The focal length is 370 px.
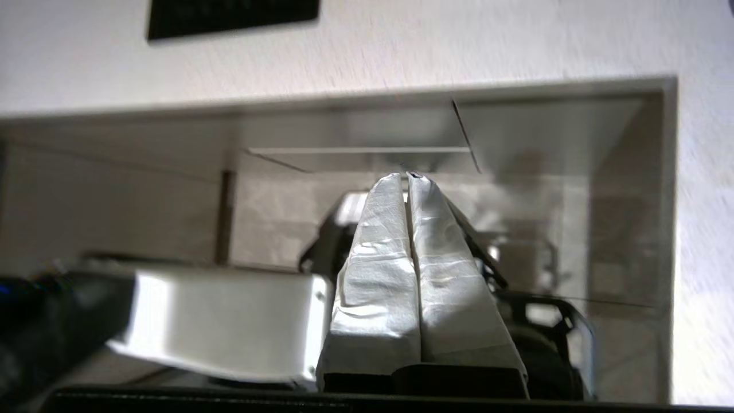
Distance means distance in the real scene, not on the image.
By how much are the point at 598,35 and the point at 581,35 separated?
16 mm

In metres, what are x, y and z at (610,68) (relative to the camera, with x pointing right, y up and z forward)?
(0.247, 0.142, 0.371)

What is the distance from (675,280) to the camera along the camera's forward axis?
0.340 metres

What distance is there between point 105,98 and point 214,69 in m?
0.278

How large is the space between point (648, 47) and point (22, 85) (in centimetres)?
113.8

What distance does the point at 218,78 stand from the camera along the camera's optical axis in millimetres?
563

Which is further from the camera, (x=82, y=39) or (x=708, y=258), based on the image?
(x=82, y=39)

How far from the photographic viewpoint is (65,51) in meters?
0.742

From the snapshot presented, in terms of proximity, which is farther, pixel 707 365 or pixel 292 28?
pixel 292 28

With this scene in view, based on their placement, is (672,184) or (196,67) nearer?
(672,184)

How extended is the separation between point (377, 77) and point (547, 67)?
0.195 meters

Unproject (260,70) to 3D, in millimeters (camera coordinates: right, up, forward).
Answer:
(-155, 198, 531)

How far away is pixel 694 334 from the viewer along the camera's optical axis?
1.090 feet

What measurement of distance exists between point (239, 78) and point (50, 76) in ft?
1.722

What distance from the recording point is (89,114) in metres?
0.703

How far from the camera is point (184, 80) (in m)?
0.596

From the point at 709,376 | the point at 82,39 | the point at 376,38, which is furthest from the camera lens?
the point at 82,39

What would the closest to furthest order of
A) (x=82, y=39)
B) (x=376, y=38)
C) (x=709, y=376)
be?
(x=709, y=376), (x=376, y=38), (x=82, y=39)

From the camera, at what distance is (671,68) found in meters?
0.352

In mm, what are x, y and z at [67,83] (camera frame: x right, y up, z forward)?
(-605, 250, 735)

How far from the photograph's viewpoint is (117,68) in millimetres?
671

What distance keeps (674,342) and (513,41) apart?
339mm

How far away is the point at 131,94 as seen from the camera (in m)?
0.650
